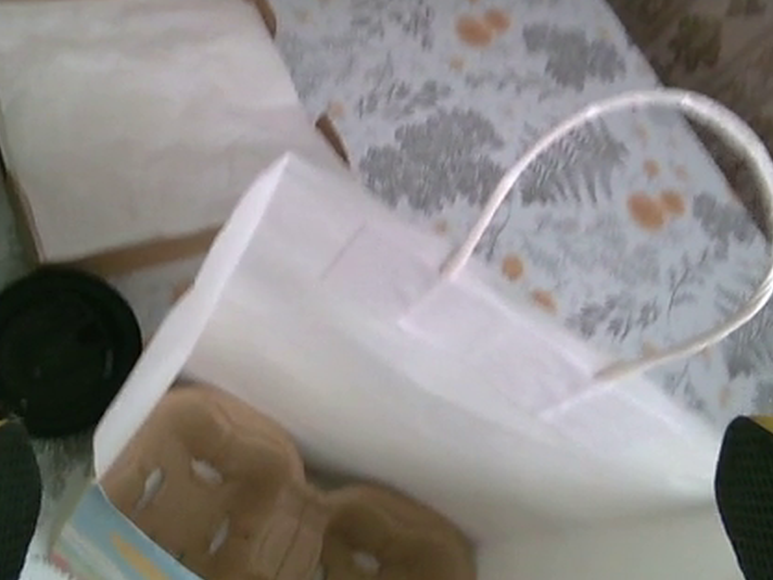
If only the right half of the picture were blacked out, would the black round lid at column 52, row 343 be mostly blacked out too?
no
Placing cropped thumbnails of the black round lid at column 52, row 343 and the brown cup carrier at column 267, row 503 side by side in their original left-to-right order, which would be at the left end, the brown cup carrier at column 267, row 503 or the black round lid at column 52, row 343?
the black round lid
